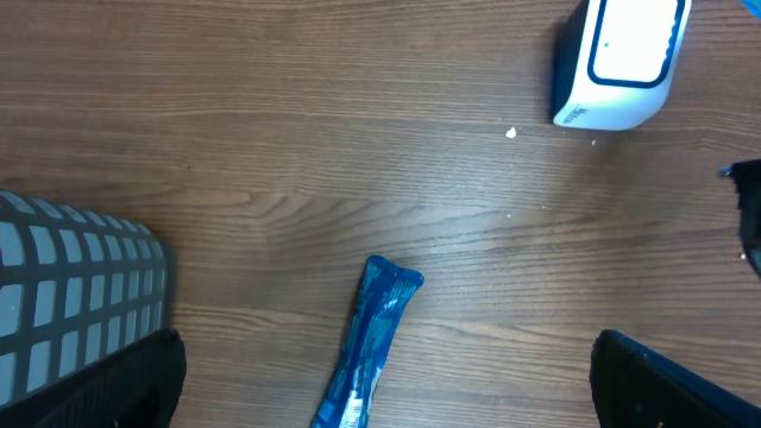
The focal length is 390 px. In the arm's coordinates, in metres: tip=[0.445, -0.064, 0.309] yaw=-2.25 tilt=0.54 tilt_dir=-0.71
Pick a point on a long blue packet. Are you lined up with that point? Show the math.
Long blue packet: at (392, 283)
Spot straight below the gripper: (377, 275)
Gap right in the image ≈ 0.015 m
Gap up in the image ≈ -0.008 m
Image right, in the arm's axes = (cos(yaw), sin(yaw)) = (cos(-2.25), sin(-2.25)) = (-0.628, -0.778)
Image up, in the arm's axes = (-sin(yaw), cos(yaw)) = (0.778, -0.628)
Move = gap right · image right + gap up · image up = 0.015 · (-0.628, -0.778) + (-0.008) · (0.778, -0.628) = (-0.016, -0.007) m
New position = tip + move = (0.445, -0.064) + (-0.016, -0.007) = (0.429, -0.071) m
Distance to move = √((-0.016)² + (-0.007)²) = 0.017 m
Lined up (within 0.02 m)? 0.017 < 0.02, so yes
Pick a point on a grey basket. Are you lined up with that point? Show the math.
Grey basket: at (86, 262)
Spot straight below the gripper: (377, 275)
Gap right in the image ≈ -0.196 m
Gap up in the image ≈ 0.015 m
Image right, in the arm's axes = (cos(yaw), sin(yaw)) = (cos(-2.25), sin(-2.25)) = (-0.628, -0.778)
Image up, in the arm's axes = (-sin(yaw), cos(yaw)) = (0.778, -0.628)
Move = gap right · image right + gap up · image up = -0.196 · (-0.628, -0.778) + 0.015 · (0.778, -0.628) = (0.135, 0.143) m
New position = tip + move = (0.445, -0.064) + (0.135, 0.143) = (0.580, 0.079) m
Distance to move = √(0.135² + 0.143²) = 0.197 m
Lined up (within 0.02 m)? 0.197 ≥ 0.02, so no
